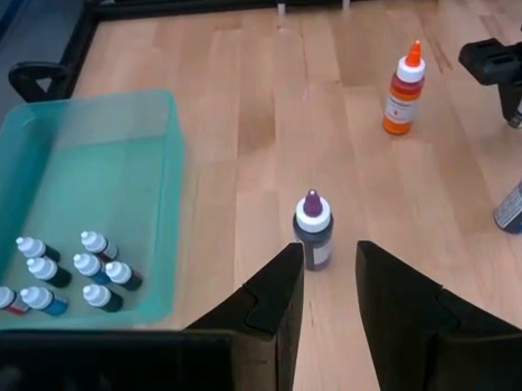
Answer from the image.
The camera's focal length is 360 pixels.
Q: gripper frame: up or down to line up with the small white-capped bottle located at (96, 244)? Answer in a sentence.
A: In gripper coordinates, the vertical direction toward the small white-capped bottle located at (96, 244) is down.
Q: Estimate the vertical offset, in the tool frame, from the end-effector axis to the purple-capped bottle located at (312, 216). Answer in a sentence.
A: For the arm to point straight at the purple-capped bottle located at (312, 216), its up/down shift in the gripper's own frame is 2.3 inches down.
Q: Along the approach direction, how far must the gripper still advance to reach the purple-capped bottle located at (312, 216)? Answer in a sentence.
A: The axial distance from the jaws to the purple-capped bottle located at (312, 216) is 6.5 inches.
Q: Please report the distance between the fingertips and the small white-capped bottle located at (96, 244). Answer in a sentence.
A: The straight-line distance between the gripper tips and the small white-capped bottle located at (96, 244) is 12.4 inches.
